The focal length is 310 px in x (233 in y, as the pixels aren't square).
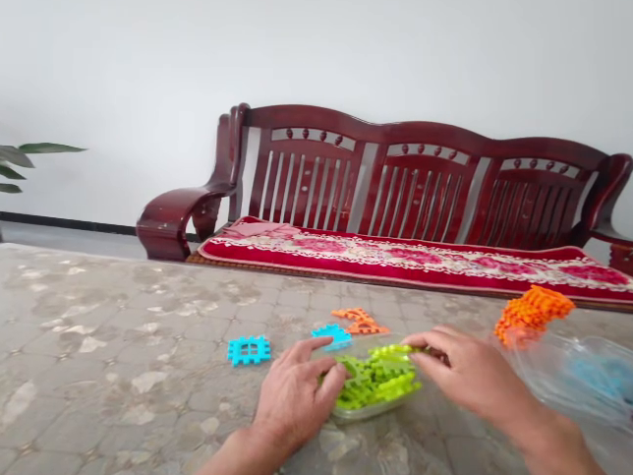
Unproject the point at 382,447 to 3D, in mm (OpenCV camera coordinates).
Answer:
(69, 291, 314)

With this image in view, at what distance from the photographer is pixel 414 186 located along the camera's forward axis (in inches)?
53.20

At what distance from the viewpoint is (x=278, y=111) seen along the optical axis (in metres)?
1.262

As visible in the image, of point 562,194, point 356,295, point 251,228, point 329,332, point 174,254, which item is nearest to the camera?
point 329,332

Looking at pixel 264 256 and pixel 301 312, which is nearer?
pixel 301 312

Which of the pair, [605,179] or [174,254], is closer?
[174,254]

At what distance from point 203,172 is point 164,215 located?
4.849ft

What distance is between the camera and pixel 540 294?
0.480 metres

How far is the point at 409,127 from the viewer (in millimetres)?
1296

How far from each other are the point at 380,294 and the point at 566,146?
1341mm

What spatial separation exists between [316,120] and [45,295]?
115.3 centimetres

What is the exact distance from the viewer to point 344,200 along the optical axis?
1.363 m

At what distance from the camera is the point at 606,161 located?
129.3 centimetres

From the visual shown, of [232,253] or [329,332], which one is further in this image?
[232,253]

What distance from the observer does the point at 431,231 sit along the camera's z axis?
54.65 inches

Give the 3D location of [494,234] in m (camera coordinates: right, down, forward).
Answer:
(0.827, -0.014, 1.405)

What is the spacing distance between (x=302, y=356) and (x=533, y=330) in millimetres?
388

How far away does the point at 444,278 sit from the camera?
3.110 ft

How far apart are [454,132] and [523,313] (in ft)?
3.700

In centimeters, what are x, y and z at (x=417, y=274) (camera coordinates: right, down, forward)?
(31.4, 15.5, 94.8)

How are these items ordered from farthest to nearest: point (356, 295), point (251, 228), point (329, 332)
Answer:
point (251, 228) > point (356, 295) > point (329, 332)

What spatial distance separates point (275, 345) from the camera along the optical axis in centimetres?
44.4

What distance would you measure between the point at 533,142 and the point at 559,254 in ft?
2.209
